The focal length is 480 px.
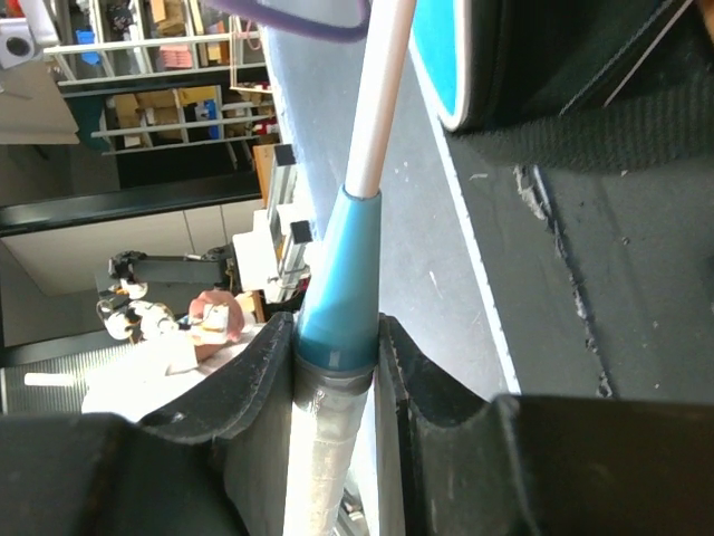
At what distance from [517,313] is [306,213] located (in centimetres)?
46.4

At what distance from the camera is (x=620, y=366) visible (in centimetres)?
15.7

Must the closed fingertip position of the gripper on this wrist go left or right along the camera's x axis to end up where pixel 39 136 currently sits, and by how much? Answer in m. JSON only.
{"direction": "left", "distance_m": 0.432}

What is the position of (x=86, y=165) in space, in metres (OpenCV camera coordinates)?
(-2.454, -0.926, 4.196)

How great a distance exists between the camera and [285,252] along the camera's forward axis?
715 mm

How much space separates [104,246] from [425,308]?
4.247 m

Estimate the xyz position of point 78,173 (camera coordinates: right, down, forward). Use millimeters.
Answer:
(-2520, -853, 4184)

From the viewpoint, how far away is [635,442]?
1.31 inches

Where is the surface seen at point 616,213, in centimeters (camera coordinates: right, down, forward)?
(7.9, -1.7, 14.9)

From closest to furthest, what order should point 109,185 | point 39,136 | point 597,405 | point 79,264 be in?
point 597,405
point 39,136
point 79,264
point 109,185

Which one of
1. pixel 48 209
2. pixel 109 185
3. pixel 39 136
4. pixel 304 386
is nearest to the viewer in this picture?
pixel 304 386

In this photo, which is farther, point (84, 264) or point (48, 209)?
point (84, 264)

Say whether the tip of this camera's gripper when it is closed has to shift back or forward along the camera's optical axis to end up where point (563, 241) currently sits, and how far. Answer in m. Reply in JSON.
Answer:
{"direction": "forward", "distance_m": 0.022}

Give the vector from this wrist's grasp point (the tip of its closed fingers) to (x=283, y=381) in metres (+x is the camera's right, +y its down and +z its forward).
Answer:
(-0.003, 0.008, -0.043)

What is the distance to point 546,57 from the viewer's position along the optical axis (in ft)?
0.529

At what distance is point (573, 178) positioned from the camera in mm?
162

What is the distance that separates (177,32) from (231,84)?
57.5 centimetres

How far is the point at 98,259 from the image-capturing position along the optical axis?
4001 millimetres

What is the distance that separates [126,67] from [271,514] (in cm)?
454.2

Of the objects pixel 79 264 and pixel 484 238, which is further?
pixel 79 264

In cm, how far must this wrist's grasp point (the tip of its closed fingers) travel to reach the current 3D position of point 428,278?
15.0

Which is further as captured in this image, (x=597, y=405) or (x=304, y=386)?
(x=304, y=386)

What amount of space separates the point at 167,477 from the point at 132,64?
14.937ft

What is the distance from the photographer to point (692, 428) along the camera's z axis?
34 millimetres

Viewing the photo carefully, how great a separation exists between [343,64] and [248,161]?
173.00 inches

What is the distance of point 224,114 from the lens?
422.4 centimetres

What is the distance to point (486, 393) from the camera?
0.245m
